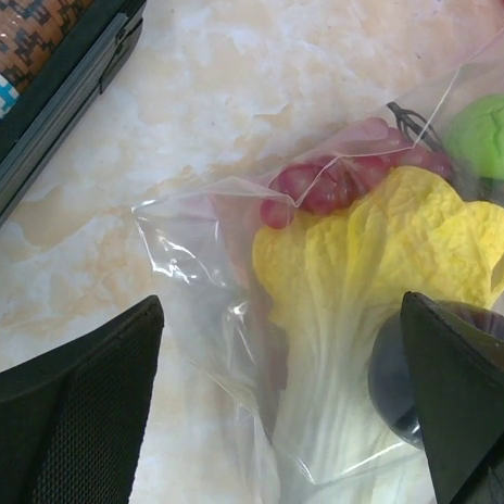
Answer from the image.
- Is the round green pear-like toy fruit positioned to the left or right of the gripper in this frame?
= right
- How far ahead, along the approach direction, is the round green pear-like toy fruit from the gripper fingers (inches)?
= 6.9
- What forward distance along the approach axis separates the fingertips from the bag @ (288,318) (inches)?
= 1.6
